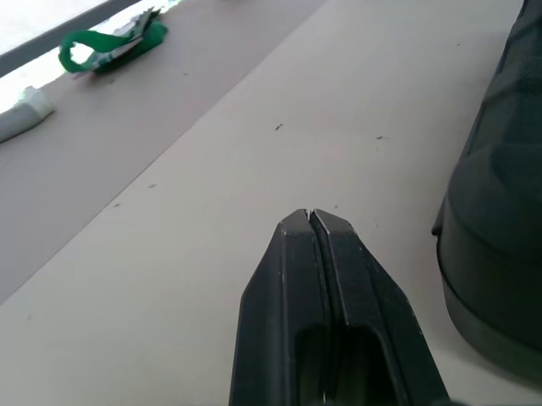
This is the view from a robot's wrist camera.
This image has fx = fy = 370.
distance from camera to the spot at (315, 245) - 73 mm
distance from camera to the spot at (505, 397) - 97 mm
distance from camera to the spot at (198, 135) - 264 mm
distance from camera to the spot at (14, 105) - 392 mm
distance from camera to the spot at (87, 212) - 232 mm
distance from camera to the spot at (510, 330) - 95 mm
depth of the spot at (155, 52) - 490 mm
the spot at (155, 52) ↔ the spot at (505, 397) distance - 518 mm
